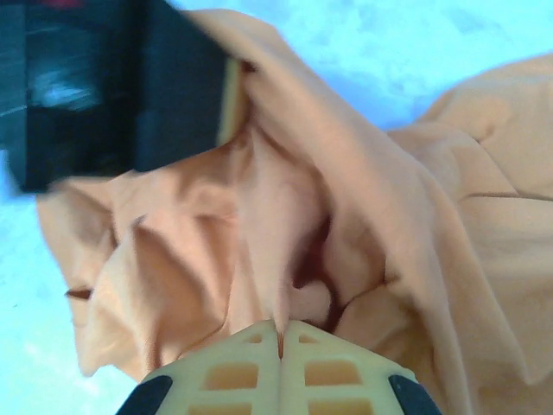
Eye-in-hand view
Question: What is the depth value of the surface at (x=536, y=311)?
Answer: Looks like 18.1 centimeters.

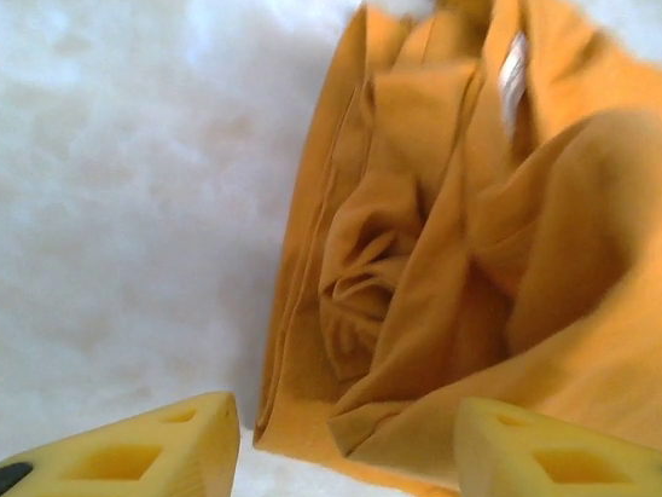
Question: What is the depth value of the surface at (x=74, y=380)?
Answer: Looks like 16.2 centimeters.

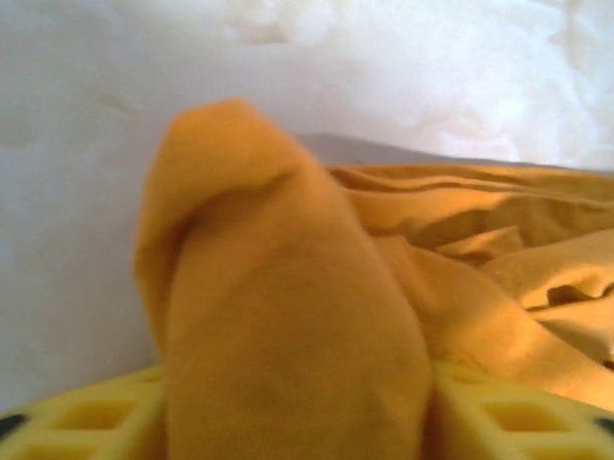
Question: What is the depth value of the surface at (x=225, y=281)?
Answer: Looks like 6.9 centimeters.

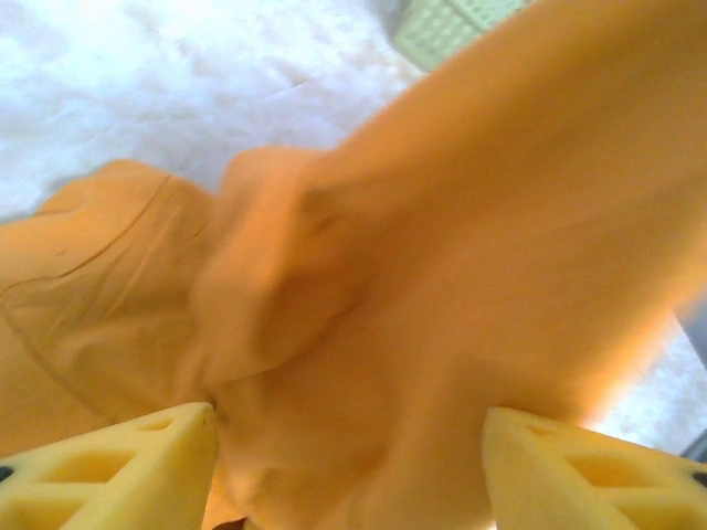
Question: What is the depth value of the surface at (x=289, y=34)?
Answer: Looks like 41.8 centimeters.

